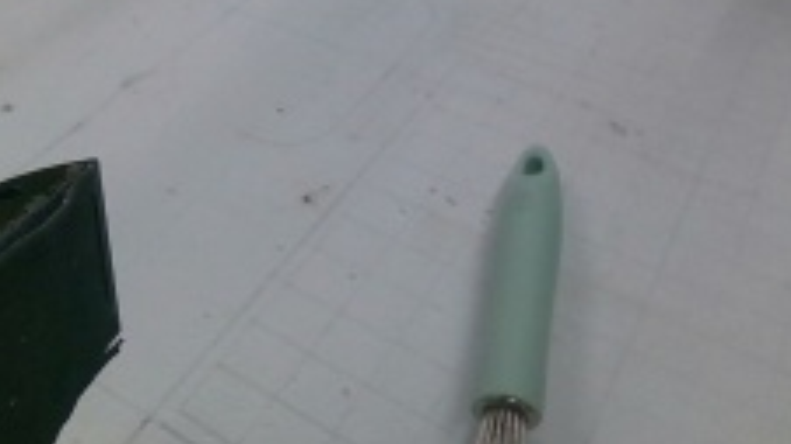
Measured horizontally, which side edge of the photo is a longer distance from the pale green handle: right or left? Left
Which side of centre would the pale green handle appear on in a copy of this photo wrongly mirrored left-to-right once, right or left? Left
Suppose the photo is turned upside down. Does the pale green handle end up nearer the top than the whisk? No
